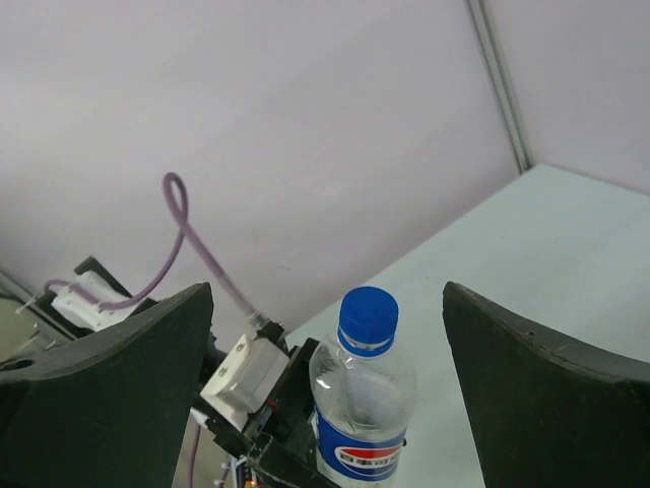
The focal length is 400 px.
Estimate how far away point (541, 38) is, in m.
0.693
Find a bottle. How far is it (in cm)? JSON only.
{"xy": [362, 376], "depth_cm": 23.1}
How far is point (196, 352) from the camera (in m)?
0.132
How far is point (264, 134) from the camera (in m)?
0.769
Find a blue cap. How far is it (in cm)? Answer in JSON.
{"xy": [369, 315], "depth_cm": 20.3}
